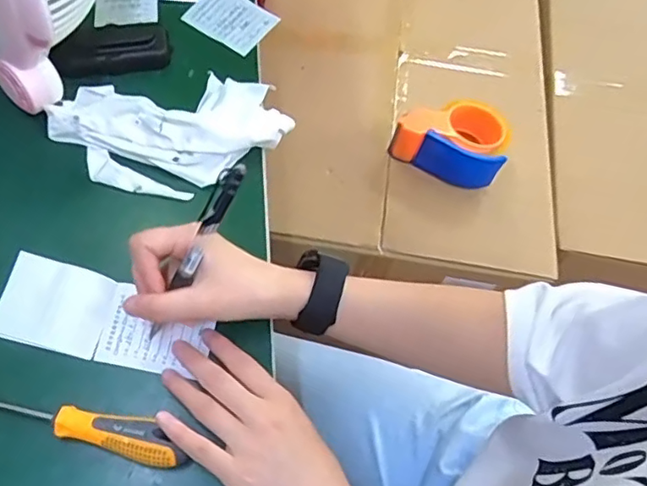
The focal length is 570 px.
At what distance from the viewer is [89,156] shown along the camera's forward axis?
19.53 inches

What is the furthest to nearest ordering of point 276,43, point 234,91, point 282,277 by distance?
1. point 276,43
2. point 234,91
3. point 282,277

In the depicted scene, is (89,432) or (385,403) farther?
(385,403)

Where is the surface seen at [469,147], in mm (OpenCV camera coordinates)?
(175, -116, 724)

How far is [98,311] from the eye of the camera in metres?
0.427

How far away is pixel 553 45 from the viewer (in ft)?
2.838

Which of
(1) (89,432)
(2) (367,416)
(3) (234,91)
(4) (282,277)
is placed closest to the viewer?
(1) (89,432)

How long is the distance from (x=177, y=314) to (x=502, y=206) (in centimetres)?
49.2

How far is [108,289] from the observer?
434 mm

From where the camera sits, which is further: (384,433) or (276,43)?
(276,43)

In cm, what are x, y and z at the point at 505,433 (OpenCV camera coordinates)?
(14.7, 15.7, 48.4)

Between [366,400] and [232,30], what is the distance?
1.353ft

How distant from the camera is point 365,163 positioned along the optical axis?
2.540 ft

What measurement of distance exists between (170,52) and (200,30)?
50 mm

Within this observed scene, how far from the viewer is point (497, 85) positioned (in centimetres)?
85.6

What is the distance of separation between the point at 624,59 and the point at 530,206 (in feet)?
0.973

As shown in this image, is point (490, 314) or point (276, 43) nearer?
point (490, 314)

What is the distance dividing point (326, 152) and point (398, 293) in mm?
360

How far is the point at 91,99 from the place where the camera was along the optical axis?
0.520 metres

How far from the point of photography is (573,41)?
87.4 centimetres

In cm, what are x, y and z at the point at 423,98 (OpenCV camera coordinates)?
(13.8, -20.6, 84.1)

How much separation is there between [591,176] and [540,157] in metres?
0.108

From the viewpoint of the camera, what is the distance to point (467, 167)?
735 mm
